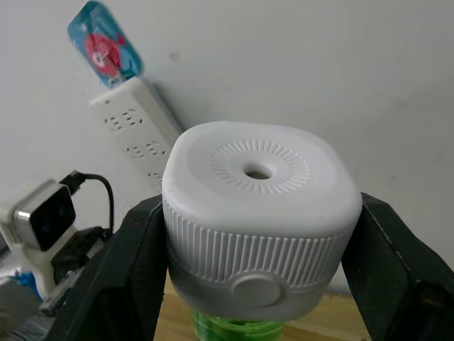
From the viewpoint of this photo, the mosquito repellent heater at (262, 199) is 7.1 cm away.
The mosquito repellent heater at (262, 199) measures 4.9 cm across.
